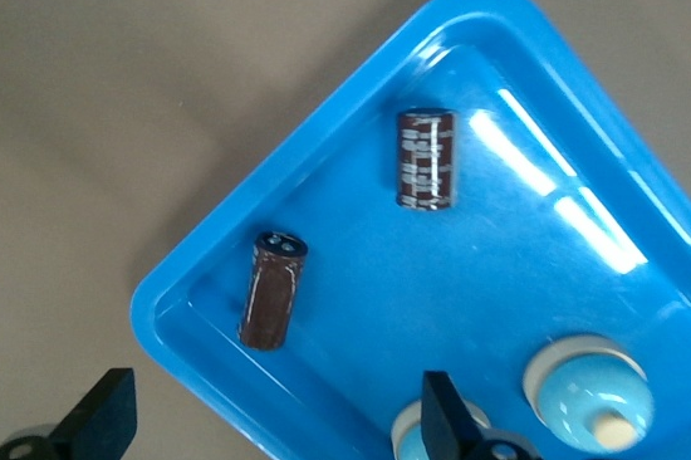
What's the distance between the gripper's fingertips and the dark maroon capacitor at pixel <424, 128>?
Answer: approx 133 mm
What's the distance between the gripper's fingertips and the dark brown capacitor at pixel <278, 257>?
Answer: approx 93 mm
